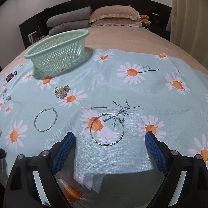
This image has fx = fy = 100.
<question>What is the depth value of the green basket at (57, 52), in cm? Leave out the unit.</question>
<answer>18.4</answer>
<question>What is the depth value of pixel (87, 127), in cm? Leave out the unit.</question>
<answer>12.5</answer>
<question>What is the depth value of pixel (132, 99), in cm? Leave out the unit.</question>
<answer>15.0</answer>
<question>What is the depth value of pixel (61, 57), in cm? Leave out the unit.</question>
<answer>20.3</answer>
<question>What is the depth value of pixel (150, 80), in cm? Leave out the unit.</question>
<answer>17.3</answer>
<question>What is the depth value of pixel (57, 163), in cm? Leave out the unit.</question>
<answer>6.4</answer>
